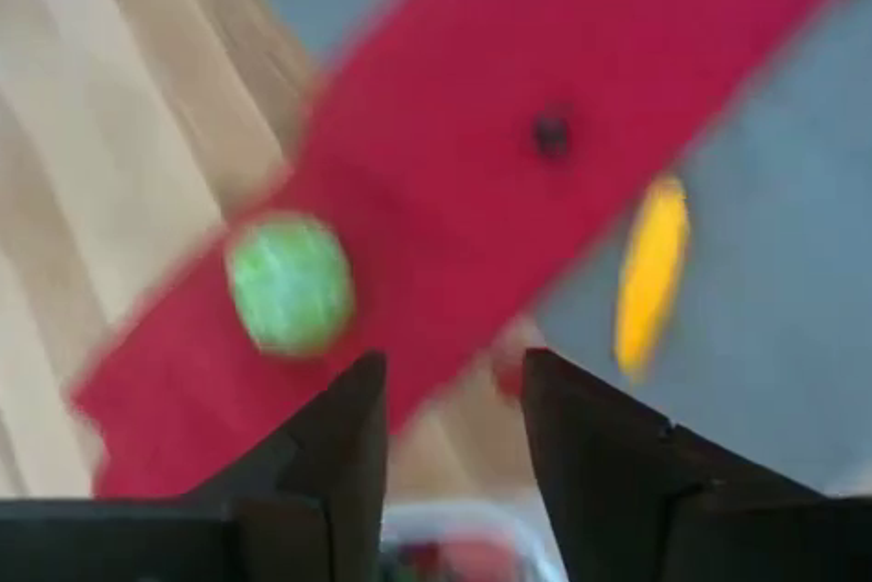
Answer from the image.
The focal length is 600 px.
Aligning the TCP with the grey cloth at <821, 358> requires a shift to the right.
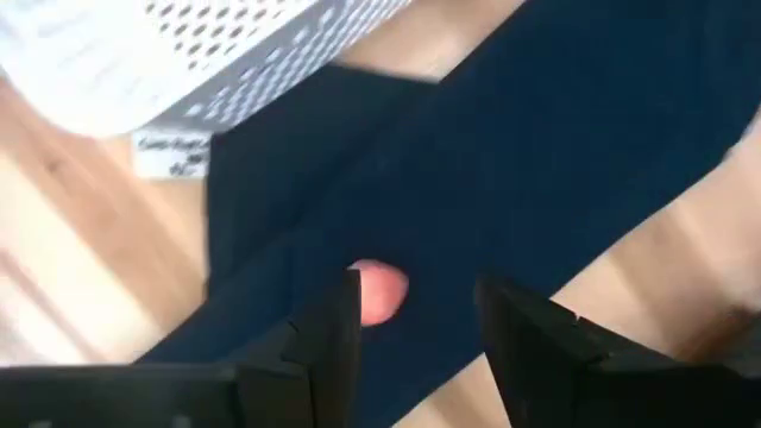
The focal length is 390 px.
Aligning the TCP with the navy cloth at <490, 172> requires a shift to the right.
